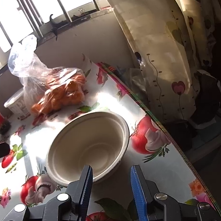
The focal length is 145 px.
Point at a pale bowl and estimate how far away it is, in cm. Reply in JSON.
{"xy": [88, 145], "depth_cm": 25.2}
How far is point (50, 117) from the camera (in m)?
0.404
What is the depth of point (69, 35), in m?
0.511
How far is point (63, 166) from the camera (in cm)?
21.4
